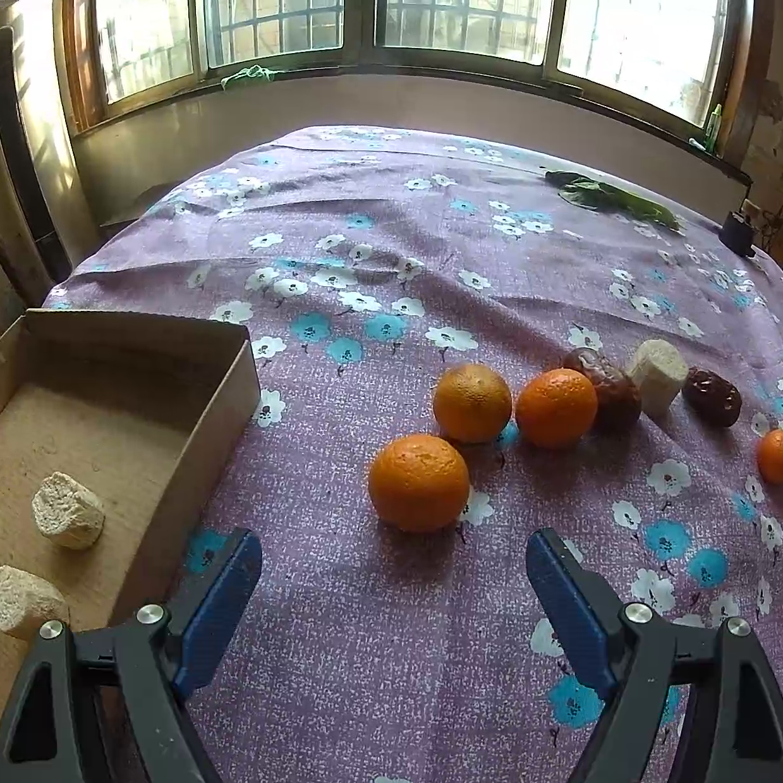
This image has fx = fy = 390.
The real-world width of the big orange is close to 0.035 meters.
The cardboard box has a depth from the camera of 0.164 meters.
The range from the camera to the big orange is 0.124 meters.
